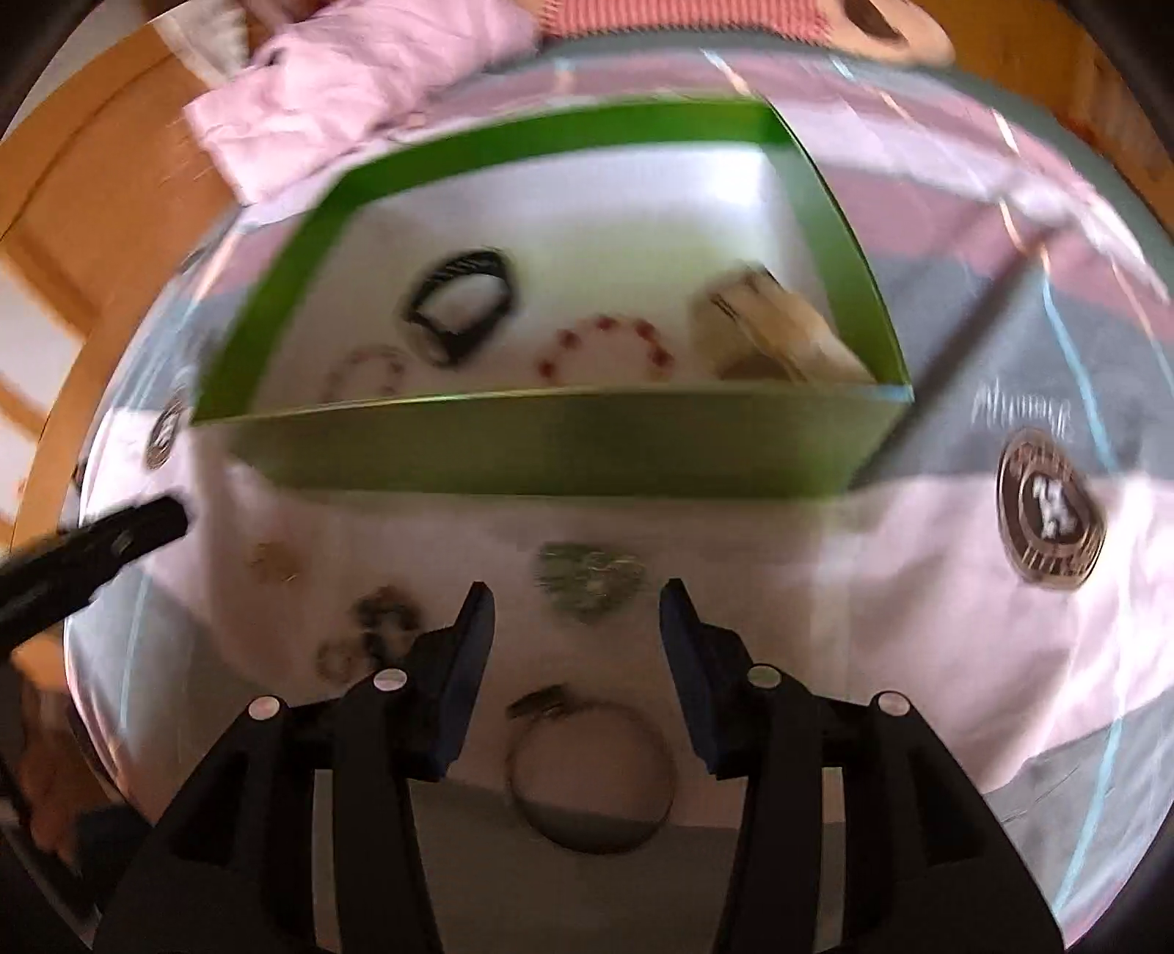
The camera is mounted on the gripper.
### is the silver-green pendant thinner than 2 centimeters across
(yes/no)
no

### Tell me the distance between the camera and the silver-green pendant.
15.8 centimeters

